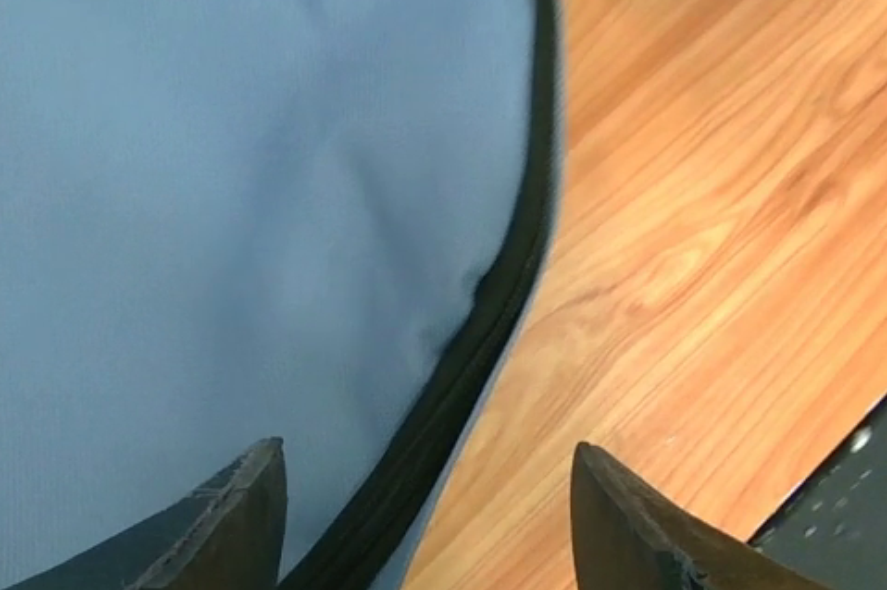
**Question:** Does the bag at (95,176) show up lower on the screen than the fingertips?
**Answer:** No.

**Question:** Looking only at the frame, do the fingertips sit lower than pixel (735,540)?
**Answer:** No.

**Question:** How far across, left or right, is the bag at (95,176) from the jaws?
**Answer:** Looks like 9.7 cm to the left.

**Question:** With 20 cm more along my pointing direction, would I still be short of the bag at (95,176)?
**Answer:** no

